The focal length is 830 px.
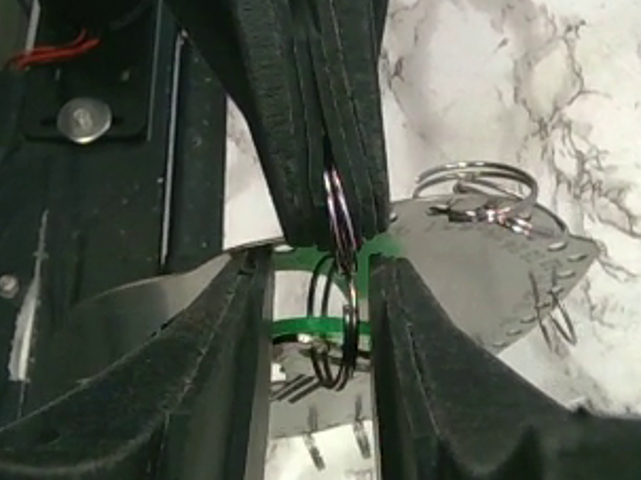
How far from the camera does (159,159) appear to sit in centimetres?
46.6

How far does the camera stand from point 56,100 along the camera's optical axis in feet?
1.557

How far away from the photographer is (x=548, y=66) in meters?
0.491

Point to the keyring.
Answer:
(341,223)

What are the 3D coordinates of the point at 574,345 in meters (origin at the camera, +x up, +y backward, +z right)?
(-0.053, -0.421, 0.129)

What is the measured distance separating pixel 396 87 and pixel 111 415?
16.62 inches

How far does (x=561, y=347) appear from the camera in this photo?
1.379 feet

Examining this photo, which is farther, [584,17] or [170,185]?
[584,17]

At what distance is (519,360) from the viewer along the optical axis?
0.418 m

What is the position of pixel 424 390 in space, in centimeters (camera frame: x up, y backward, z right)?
(-1.5, -8.7, 1.1)

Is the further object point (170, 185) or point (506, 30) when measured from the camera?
point (506, 30)

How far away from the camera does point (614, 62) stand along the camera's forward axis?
1.614ft

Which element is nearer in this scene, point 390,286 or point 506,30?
point 390,286

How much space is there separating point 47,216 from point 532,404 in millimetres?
405

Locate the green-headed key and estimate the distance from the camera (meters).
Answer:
[364,265], 0.140 meters

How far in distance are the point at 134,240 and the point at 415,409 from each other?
380 millimetres

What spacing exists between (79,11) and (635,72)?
0.332 metres

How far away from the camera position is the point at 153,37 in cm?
49.1

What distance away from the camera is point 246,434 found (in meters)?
0.119
